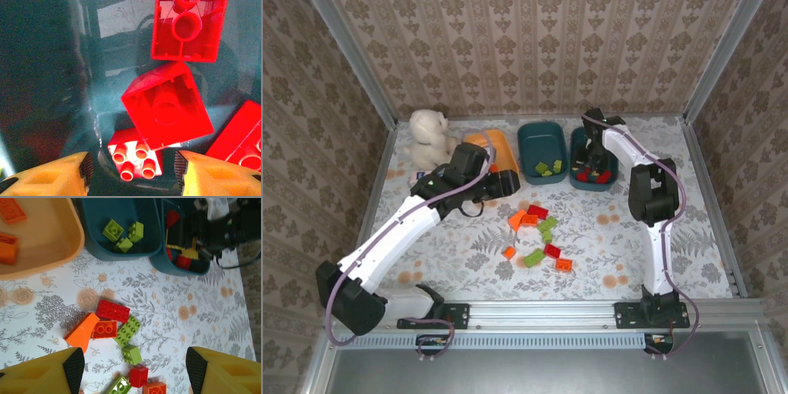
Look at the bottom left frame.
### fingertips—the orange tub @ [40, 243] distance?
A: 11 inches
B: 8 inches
A

